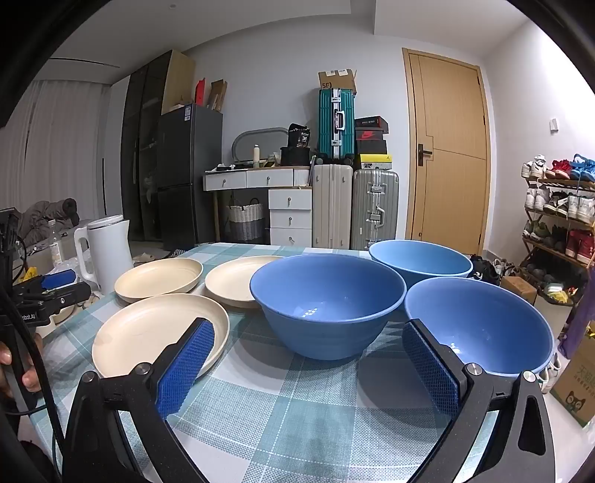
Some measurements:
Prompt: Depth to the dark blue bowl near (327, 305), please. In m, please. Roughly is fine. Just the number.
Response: 0.35

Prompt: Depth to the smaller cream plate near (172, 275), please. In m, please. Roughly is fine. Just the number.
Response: 0.47

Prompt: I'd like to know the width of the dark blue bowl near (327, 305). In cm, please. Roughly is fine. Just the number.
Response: 13

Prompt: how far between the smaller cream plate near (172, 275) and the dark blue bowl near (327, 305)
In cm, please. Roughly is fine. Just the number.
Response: 38

